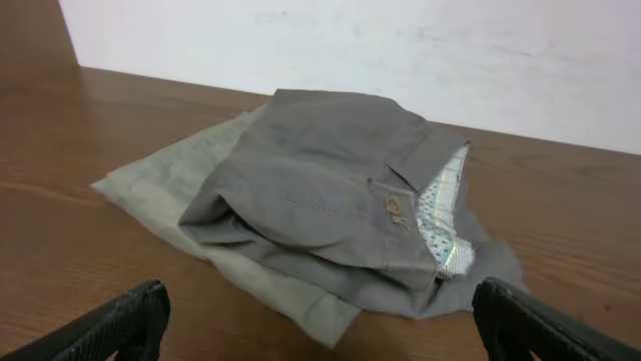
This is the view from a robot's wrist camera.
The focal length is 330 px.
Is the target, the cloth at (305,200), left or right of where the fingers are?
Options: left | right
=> left
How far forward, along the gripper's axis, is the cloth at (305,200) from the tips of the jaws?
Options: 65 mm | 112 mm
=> 112 mm
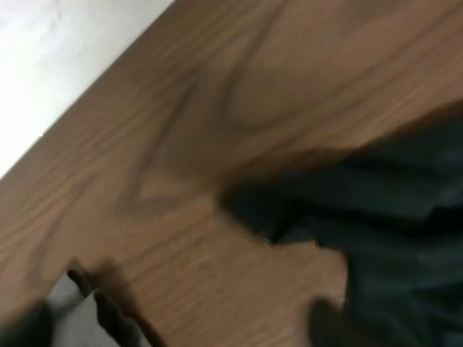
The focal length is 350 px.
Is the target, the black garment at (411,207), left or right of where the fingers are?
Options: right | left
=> right
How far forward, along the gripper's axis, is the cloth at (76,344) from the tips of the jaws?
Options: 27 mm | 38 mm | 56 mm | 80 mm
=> 80 mm
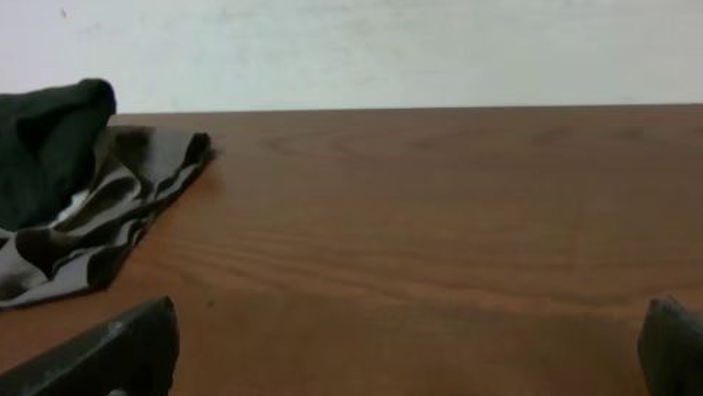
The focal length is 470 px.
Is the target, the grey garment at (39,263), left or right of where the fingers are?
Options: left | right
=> left
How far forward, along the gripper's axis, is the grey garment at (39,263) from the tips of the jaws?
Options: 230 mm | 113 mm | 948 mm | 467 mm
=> 230 mm
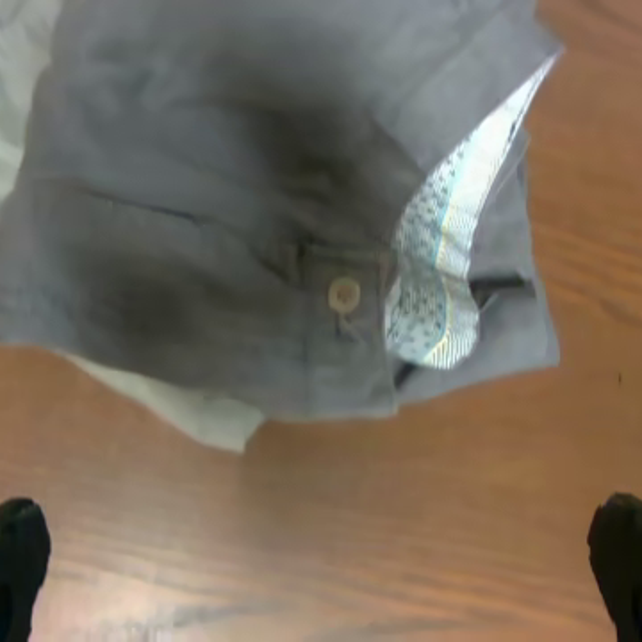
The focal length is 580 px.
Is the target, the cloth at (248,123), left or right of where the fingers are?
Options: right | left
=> left
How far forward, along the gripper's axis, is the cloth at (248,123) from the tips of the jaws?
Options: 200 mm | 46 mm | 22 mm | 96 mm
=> 200 mm
